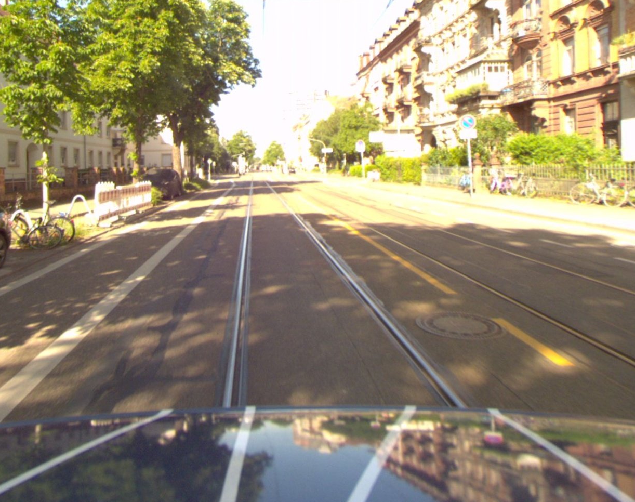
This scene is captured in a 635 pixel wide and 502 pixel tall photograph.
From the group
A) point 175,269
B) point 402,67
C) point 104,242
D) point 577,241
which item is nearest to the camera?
point 175,269

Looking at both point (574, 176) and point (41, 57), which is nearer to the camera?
point (41, 57)

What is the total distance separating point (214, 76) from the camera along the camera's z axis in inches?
1150

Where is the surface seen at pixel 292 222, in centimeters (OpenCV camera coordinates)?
(-81, -83, 1356)

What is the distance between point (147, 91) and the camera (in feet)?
66.3

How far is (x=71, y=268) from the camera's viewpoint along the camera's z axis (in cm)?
819

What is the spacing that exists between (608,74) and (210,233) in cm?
2148

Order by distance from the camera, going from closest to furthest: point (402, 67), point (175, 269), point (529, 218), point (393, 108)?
point (175, 269) → point (529, 218) → point (402, 67) → point (393, 108)

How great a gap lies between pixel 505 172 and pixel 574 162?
3771 millimetres

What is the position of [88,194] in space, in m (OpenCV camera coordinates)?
(-12.45, -2.95, 23.90)

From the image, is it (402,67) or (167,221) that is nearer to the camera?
(167,221)

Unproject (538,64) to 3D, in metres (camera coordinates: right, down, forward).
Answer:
(12.94, -11.23, 28.99)

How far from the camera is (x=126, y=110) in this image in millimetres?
17431

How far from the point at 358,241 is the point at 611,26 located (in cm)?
2071

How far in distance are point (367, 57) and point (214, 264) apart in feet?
220

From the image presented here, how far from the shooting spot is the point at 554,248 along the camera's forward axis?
9.51 meters

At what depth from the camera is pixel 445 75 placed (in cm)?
4138

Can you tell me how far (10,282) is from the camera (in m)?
7.39

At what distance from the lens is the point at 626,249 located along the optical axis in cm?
949

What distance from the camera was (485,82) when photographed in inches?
1202

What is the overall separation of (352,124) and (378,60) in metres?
11.1

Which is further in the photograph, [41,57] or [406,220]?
[406,220]

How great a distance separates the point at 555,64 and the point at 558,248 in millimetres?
22346
